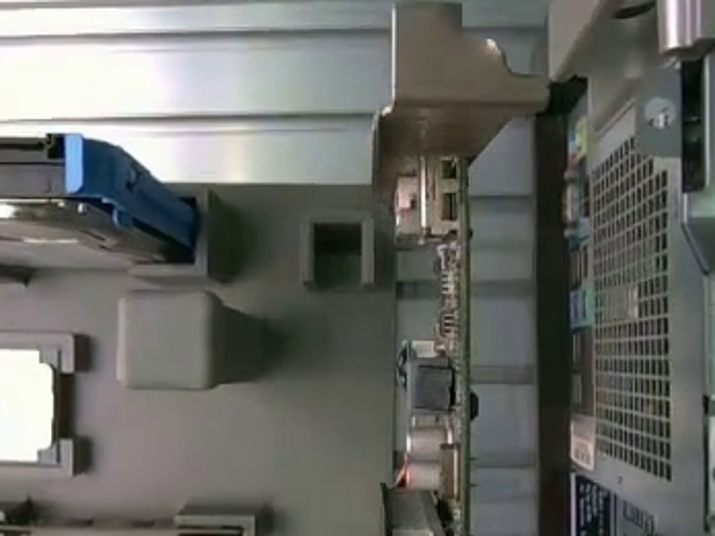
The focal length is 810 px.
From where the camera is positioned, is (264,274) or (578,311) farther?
(264,274)

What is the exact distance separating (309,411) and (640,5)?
0.21m

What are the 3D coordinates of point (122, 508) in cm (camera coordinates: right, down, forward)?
(-10.9, 11.2, 36.8)

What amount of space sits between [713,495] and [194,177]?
272 mm

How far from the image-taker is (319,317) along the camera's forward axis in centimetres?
37.4

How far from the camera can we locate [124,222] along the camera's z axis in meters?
0.26

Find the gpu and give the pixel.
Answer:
(434, 413)

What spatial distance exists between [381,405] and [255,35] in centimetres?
18.3

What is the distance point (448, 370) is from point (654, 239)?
0.412ft

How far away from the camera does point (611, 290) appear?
293 millimetres

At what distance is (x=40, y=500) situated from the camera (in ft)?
1.21

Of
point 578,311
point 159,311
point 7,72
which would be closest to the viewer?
point 159,311

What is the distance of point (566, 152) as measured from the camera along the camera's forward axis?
1.188 ft

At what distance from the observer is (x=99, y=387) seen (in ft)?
1.23

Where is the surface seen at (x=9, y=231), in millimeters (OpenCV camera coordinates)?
(-109, -11, 259)

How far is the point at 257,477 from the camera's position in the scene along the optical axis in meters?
0.37

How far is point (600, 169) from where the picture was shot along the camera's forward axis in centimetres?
31.3

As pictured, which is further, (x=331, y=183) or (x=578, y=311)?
(x=331, y=183)
